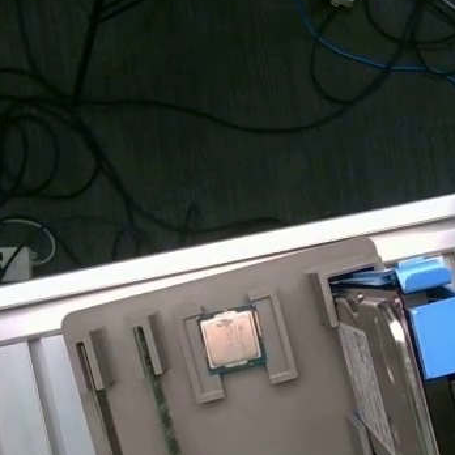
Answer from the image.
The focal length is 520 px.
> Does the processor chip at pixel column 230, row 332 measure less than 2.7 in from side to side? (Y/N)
Y
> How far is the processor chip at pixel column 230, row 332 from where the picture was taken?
12.5 in
